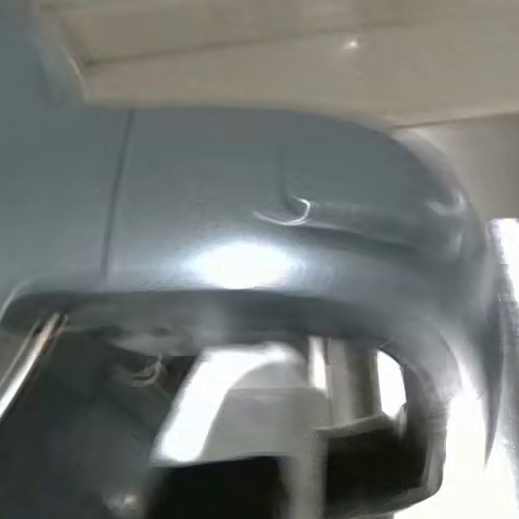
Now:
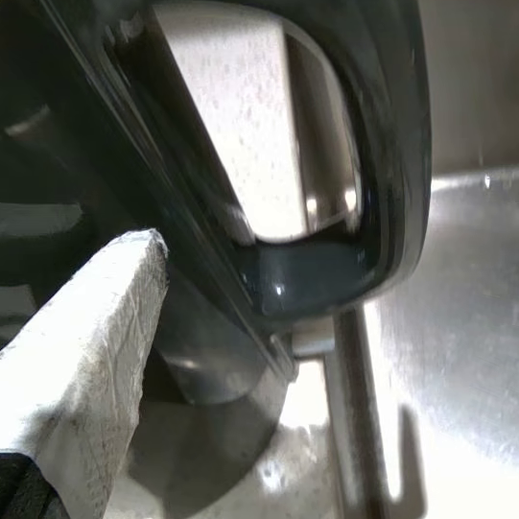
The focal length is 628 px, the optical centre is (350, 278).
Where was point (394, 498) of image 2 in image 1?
out of view
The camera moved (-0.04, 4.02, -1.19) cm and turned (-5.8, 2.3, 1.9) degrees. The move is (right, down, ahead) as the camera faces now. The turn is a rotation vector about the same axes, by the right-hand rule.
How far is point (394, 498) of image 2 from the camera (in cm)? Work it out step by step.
Same point in image 1: out of view, so can't triangulate
Depth ≈ 47.2 cm
